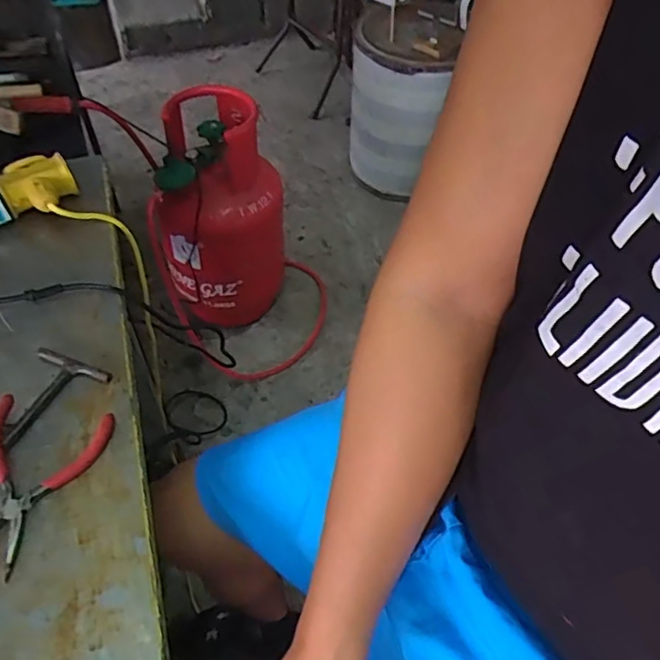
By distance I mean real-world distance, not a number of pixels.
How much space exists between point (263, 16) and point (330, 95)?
25.30 inches

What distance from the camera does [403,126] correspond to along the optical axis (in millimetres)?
1750

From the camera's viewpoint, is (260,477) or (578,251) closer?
(578,251)

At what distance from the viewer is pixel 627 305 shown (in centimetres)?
23.3

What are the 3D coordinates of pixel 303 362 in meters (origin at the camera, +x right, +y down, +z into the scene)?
(-0.069, 0.085, 1.524)

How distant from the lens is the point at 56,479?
1.630 ft

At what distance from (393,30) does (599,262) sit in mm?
1759

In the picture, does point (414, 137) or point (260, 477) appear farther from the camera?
point (414, 137)

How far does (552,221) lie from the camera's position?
0.924 feet

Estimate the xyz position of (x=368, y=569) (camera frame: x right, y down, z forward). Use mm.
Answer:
(23, 144, 355)

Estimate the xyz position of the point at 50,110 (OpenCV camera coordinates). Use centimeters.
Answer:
(-53.0, -41.5, 112.4)

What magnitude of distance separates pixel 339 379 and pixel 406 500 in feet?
3.782

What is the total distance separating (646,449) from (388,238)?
5.388 feet

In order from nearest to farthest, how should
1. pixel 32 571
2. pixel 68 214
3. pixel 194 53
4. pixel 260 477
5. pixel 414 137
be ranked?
pixel 32 571, pixel 260 477, pixel 68 214, pixel 414 137, pixel 194 53

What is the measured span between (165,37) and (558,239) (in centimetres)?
259.7

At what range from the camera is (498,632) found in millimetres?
346

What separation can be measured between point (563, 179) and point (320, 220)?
64.60 inches

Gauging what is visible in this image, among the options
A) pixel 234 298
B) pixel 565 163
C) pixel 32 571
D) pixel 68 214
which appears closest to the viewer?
pixel 565 163

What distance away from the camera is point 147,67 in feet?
7.533

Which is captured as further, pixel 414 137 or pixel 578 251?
pixel 414 137

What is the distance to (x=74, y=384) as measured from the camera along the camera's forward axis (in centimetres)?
56.3

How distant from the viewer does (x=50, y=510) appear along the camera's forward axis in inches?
19.20

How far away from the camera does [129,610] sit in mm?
442
